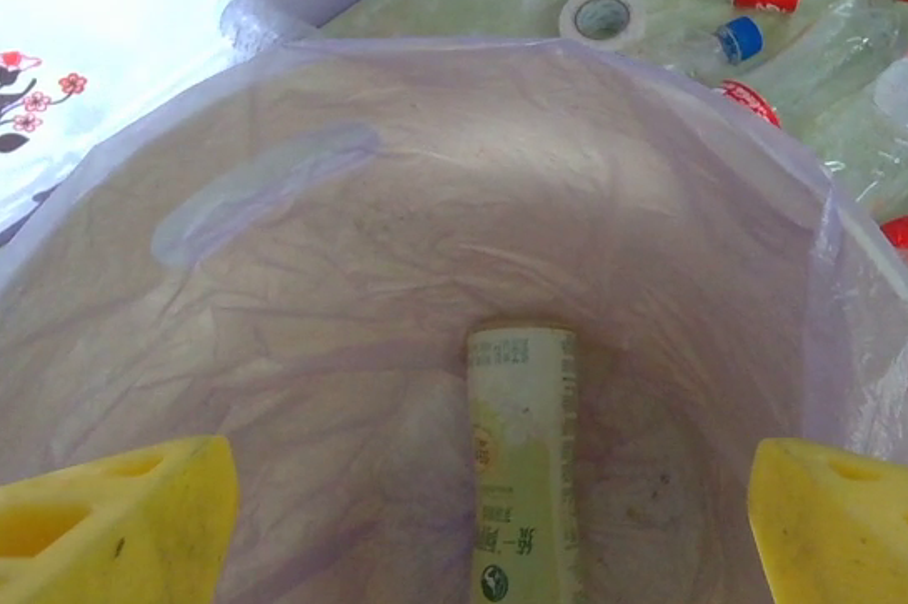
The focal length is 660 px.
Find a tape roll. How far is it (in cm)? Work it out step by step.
Pixel: (602, 14)
Endpoints: (558, 18), (643, 18)
Span in the image = 643 - 558 = 85 px
Actual span ≈ 6.5 cm
Depth = focal length × actual span / span in the image = 660 × 6.5 / 85 = 50.5 cm
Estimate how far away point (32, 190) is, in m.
0.590
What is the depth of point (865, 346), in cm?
14.4
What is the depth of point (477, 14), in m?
0.581
